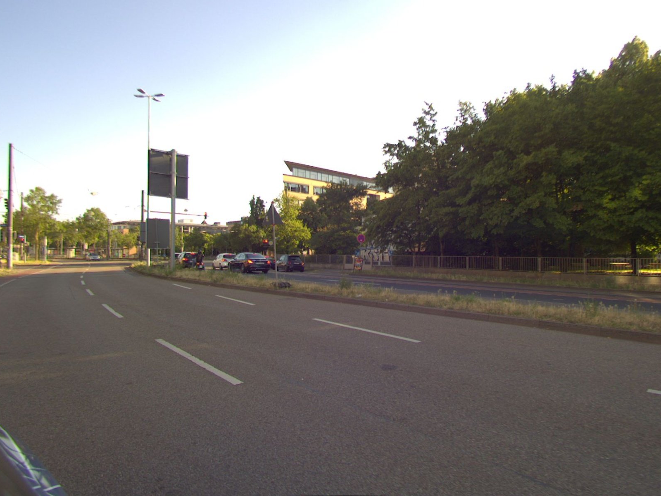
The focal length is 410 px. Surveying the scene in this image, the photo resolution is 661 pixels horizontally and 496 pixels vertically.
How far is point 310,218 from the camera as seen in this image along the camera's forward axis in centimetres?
6150

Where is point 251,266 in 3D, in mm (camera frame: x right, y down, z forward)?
(-5601, 1272, 29684)

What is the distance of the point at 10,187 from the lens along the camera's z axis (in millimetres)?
36265

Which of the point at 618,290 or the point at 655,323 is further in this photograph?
the point at 618,290

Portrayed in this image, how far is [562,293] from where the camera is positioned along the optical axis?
52.5 feet

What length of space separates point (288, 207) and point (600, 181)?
38.8 meters

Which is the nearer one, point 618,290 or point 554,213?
point 618,290

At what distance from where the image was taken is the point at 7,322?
8.95 metres

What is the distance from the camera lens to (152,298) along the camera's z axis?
43.5ft

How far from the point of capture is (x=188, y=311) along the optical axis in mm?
10208

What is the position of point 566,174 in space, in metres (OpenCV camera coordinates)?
(12.85, -3.91, 21.97)

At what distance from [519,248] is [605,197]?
44.0ft

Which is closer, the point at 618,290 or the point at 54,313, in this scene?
the point at 54,313

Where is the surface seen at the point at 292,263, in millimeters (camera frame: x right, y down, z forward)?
(-3218, 1228, 35051)

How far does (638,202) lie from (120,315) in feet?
70.7

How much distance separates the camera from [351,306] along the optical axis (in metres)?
10.7

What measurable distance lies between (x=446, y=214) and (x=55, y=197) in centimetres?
6372

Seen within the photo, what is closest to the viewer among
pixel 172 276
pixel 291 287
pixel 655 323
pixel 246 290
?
pixel 655 323

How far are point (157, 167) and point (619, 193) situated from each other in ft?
81.8

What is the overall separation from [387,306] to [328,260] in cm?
3064

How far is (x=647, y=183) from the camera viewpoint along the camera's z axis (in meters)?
17.4

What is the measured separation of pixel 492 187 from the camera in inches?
886

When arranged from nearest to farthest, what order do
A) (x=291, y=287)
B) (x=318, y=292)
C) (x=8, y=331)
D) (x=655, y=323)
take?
(x=655, y=323), (x=8, y=331), (x=318, y=292), (x=291, y=287)
